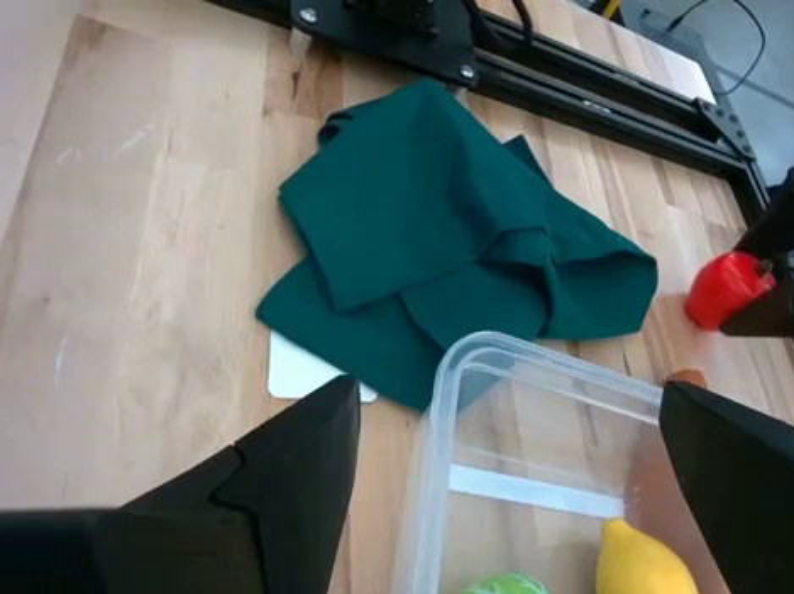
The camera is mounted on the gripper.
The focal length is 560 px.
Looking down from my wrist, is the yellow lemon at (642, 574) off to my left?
no

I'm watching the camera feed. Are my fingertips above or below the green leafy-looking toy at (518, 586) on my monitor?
above

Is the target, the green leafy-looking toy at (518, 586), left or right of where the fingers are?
right

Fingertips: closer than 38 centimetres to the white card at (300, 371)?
yes

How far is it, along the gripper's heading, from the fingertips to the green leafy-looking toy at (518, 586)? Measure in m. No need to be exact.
0.07 metres

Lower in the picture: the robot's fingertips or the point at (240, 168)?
the robot's fingertips

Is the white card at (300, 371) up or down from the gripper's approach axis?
down

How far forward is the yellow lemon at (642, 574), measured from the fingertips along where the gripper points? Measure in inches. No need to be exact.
4 inches

